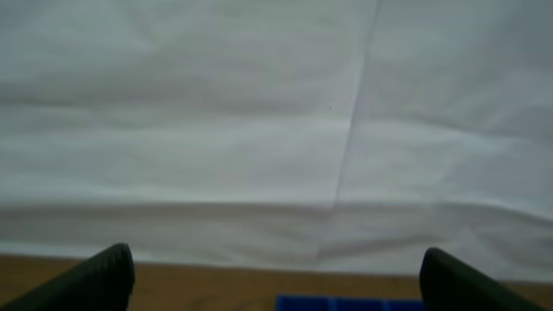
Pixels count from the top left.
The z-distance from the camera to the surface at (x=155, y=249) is 681 mm.
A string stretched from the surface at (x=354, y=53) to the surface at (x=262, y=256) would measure 447 mm.
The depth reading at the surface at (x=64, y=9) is 486 mm.
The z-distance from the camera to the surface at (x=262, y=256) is 692 mm.
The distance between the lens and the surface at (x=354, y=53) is 532 mm.
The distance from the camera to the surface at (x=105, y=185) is 611 mm.
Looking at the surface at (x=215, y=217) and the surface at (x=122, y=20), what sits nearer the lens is the surface at (x=122, y=20).
